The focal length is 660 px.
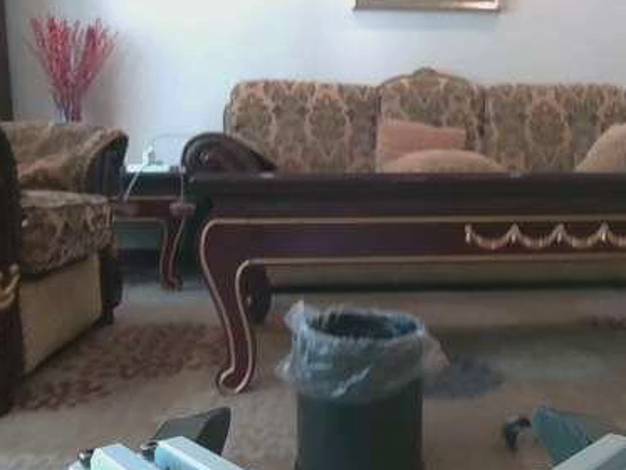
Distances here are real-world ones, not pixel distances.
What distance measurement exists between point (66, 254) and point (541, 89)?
8.389ft

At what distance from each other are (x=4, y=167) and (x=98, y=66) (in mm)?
2267

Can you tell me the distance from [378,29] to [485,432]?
2739 millimetres

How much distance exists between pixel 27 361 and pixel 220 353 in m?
0.522

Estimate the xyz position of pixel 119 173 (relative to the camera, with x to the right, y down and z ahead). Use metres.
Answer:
(-0.667, -0.210, 2.340)

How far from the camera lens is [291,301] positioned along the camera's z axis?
257.5cm

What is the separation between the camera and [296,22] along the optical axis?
3573 millimetres

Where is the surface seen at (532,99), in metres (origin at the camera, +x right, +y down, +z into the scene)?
(1.113, -0.682, 3.323)

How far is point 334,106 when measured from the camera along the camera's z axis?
331.6 centimetres

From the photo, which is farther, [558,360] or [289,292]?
[289,292]

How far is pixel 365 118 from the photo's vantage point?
331.6 centimetres

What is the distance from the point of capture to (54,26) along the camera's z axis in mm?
3312

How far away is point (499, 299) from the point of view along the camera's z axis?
2596mm

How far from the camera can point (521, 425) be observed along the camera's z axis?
1181 millimetres

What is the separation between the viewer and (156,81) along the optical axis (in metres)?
3.589

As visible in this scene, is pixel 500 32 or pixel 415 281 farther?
pixel 500 32

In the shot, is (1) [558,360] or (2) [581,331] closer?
(1) [558,360]

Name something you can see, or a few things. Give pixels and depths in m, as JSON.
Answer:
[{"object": "bin", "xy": [359, 391], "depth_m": 1.003}, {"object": "table", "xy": [529, 193], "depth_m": 1.508}]
